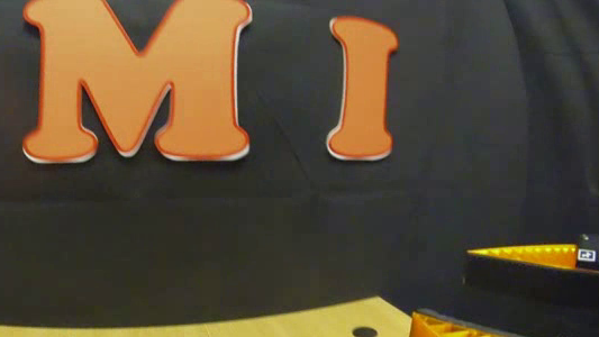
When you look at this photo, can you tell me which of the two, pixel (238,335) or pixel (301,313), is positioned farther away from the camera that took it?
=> Pixel (301,313).
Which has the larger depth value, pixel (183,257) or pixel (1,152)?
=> Pixel (183,257).
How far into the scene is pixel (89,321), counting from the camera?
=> 21.2 in.
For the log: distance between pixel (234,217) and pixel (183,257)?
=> 4.9 in.
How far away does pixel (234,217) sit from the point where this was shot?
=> 24.9 in.
